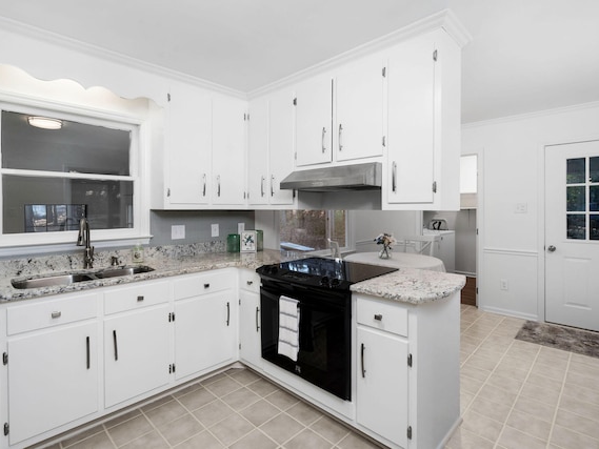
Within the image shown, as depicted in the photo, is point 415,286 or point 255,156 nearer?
point 415,286

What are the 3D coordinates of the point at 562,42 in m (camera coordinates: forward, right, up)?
(2.17, 1.75, 1.21)

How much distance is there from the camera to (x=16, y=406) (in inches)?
66.7

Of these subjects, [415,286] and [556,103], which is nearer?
[415,286]

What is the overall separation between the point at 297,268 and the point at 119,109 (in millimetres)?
1976

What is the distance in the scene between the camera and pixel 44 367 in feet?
5.82

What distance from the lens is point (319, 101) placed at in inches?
99.9

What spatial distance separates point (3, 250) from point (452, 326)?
9.51ft

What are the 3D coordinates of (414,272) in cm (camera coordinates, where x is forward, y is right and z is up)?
(219, 77, -33)

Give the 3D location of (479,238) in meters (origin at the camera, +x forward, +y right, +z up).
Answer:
(4.29, 2.36, -0.18)

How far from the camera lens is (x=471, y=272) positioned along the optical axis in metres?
6.00

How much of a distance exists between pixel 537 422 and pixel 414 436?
3.45ft

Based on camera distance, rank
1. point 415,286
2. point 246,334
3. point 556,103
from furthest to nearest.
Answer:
point 556,103, point 246,334, point 415,286

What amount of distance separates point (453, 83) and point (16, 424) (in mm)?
3113

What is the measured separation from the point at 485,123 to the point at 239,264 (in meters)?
3.59

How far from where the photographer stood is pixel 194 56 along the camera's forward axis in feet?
7.75

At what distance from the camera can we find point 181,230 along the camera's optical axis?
3.05 meters

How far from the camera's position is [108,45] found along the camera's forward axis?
220 cm

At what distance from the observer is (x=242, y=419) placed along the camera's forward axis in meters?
2.09

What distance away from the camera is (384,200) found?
2.19 m

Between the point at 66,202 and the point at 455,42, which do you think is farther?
the point at 66,202

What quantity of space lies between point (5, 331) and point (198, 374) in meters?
1.25

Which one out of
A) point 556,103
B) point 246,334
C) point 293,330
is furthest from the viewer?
point 556,103
